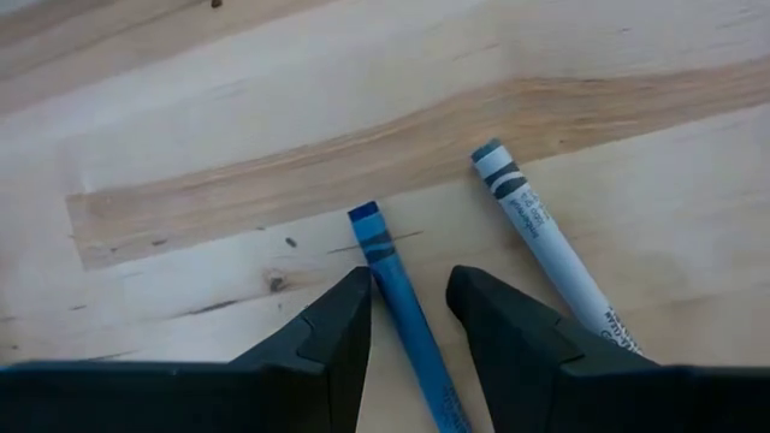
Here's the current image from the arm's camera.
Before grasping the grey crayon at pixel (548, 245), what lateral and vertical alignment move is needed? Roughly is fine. Jog 3 centimeters to the right and 2 centimeters up.
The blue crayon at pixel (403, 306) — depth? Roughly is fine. Estimated at 10 centimeters.
